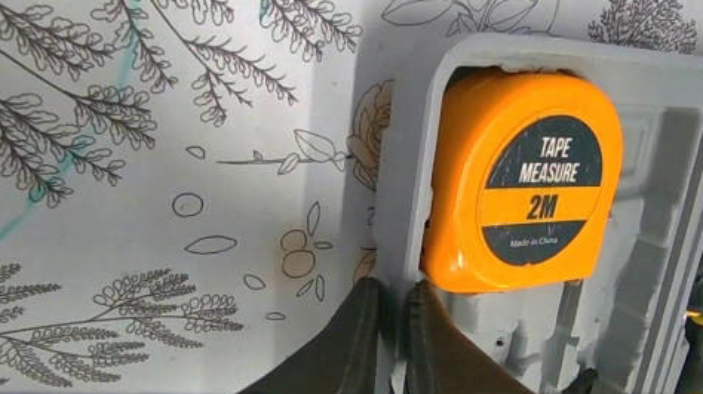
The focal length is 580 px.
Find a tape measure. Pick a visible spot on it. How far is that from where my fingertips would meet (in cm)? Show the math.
Where the fingertips would meet: pixel (390, 290), depth ≈ 14.9 cm
Tape measure: pixel (528, 154), depth ≈ 13.3 cm
Ahead = object depth - fingertip depth = 13.3 - 14.9 = -1.6 cm
Right of the fingertips ≈ 3.2 cm
Down from the fingertips ≈ -3.3 cm
Straight-line distance = sqrt(ahead^2 + right^2 + down^2) = sqrt((-1.6)^2 + 3.2^2 + (-3.3)^2) = 4.9 cm
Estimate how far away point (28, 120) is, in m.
0.102
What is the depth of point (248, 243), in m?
0.134
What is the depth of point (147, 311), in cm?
12.6
